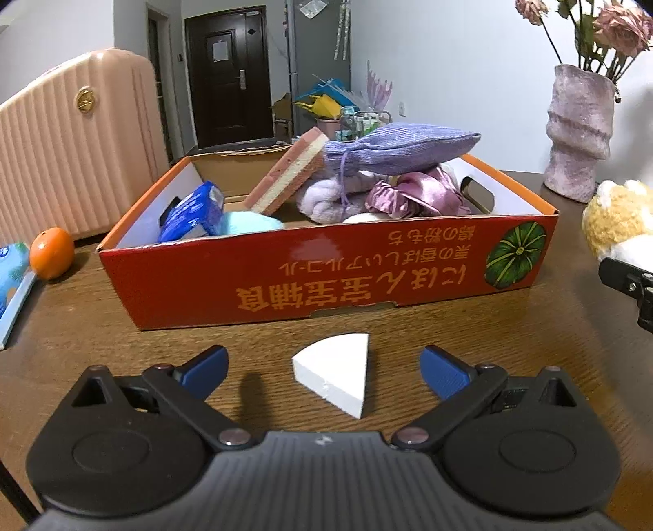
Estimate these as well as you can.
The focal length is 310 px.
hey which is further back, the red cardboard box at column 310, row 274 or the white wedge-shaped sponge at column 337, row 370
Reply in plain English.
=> The red cardboard box is further away.
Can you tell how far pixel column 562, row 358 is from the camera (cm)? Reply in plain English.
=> Depth: 15.9cm.
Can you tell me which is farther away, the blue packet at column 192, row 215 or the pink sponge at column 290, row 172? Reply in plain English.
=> The pink sponge is further away.
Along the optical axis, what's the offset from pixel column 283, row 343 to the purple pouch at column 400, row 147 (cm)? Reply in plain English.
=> Something like 2.9cm.
